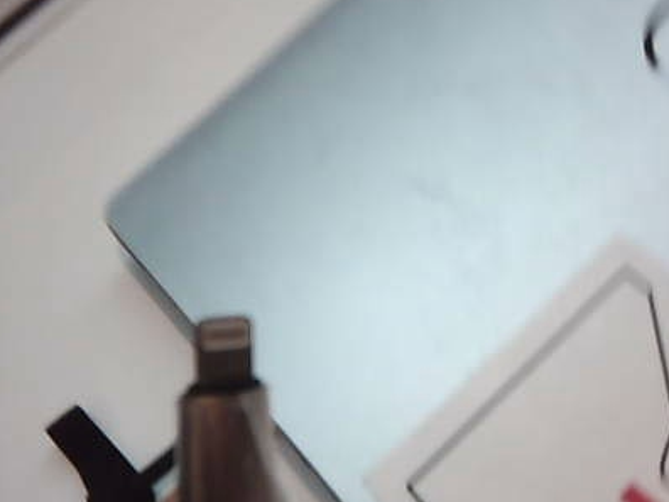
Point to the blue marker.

I don't see a blue marker.

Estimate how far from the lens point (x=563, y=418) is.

About 7.2 in from the camera.

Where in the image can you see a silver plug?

(x=223, y=435)

